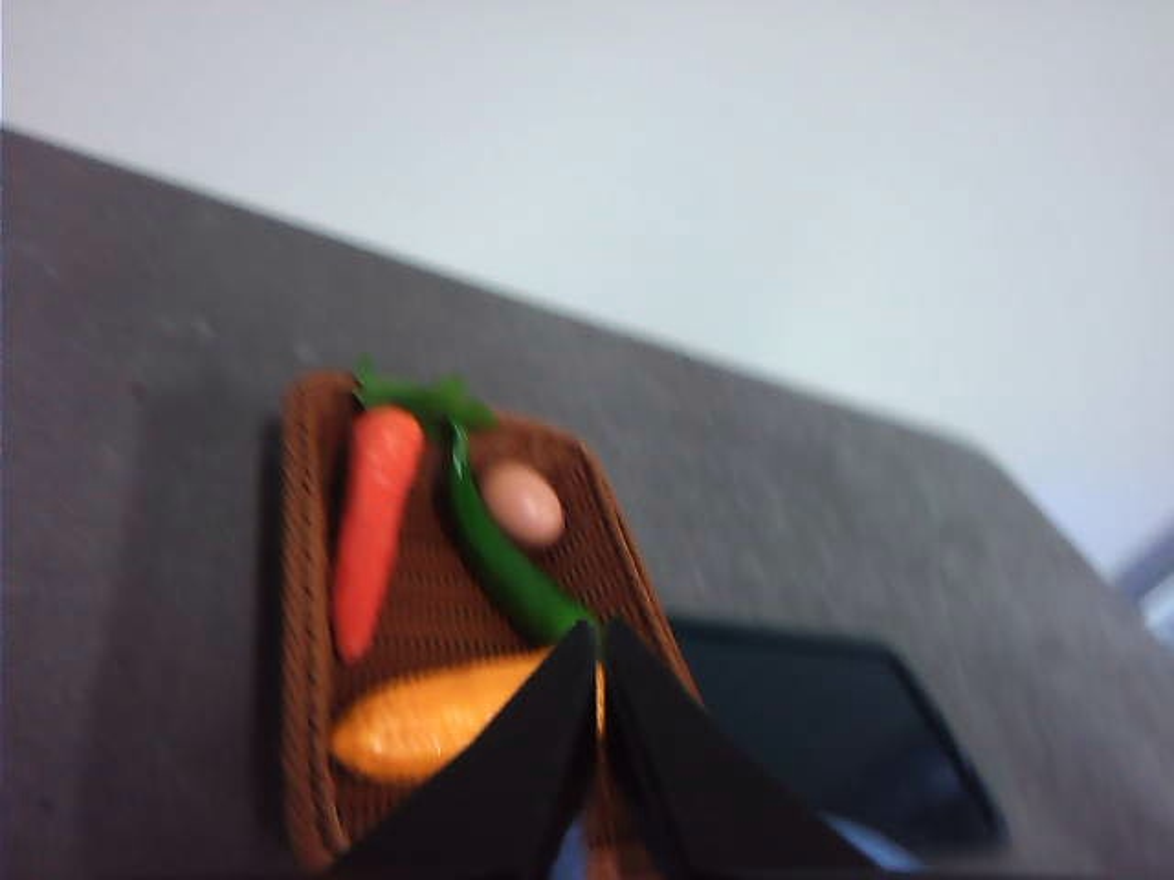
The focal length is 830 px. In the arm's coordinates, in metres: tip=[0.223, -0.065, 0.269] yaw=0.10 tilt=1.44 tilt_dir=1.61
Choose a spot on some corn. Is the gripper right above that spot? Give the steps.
Corn: pixel (431, 721)
Spot straight below the gripper: below the image
Error right in the image ≈ 0.015 m
Error up in the image ≈ 0.148 m
Image right, in the arm's axes = (cos(yaw), sin(yaw)) = (cos(0.10), sin(0.10)) = (0.995, 0.100)
Image up, in the arm's axes = (-sin(yaw), cos(yaw)) = (-0.100, 0.995)
Move = error right * image right + error up * image up = 0.015 * (0.995, 0.100) + 0.148 * (-0.100, 0.995) = (0.000, 0.149) m
Target = tip + move = (0.223, -0.065) + (0.000, 0.149) = (0.223, 0.084) m
Distance to move = sqrt(0.000^2 + 0.149^2) = 0.149 m
Lined up (within 0.02 m)? 0.149 >= 0.02, so no
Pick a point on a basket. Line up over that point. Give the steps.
Basket: pixel (314, 607)
Spot straight below the gripper: below the image
Error right in the image ≈ -0.046 m
Error up in the image ≈ 0.174 m
Image right, in the arm's axes = (cos(yaw), sin(yaw)) = (cos(0.10), sin(0.10)) = (0.995, 0.100)
Image up, in the arm's axes = (-sin(yaw), cos(yaw)) = (-0.100, 0.995)
Move = error right * image right + error up * image up = -0.046 * (0.995, 0.100) + 0.174 * (-0.100, 0.995) = (-0.063, 0.169) m
Target = tip + move = (0.223, -0.065) + (-0.063, 0.169) = (0.160, 0.104) m
Distance to move = sqrt((-0.063)^2 + 0.169^2) = 0.180 m
Already lined up (within 0.02 m)? 0.180 >= 0.02, so no
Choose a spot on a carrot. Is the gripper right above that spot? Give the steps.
Carrot: pixel (371, 523)
Spot straight below the gripper: below the image
Error right in the image ≈ -0.038 m
Error up in the image ≈ 0.254 m
Image right, in the arm's axes = (cos(yaw), sin(yaw)) = (cos(0.10), sin(0.10)) = (0.995, 0.100)
Image up, in the arm's axes = (-sin(yaw), cos(yaw)) = (-0.100, 0.995)
Move = error right * image right + error up * image up = -0.038 * (0.995, 0.100) + 0.254 * (-0.100, 0.995) = (-0.063, 0.249) m
Target = tip + move = (0.223, -0.065) + (-0.063, 0.249) = (0.160, 0.184) m
Distance to move = sqrt((-0.063)^2 + 0.249^2) = 0.257 m
Lined up (within 0.02 m)? 0.257 >= 0.02, so no
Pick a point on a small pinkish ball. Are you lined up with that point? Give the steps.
Small pinkish ball: pixel (523, 501)
Spot straight below the gripper: below the image
Error right in the image ≈ 0.038 m
Error up in the image ≈ 0.325 m
Image right, in the arm's axes = (cos(yaw), sin(yaw)) = (cos(0.10), sin(0.10)) = (0.995, 0.100)
Image up, in the arm's axes = (-sin(yaw), cos(yaw)) = (-0.100, 0.995)
Move = error right * image right + error up * image up = 0.038 * (0.995, 0.100) + 0.325 * (-0.100, 0.995) = (0.005, 0.327) m
Target = tip + move = (0.223, -0.065) + (0.005, 0.327) = (0.228, 0.262) m
Distance to move = sqrt(0.005^2 + 0.327^2) = 0.327 m
Lined up (within 0.02 m)? 0.327 >= 0.02, so no
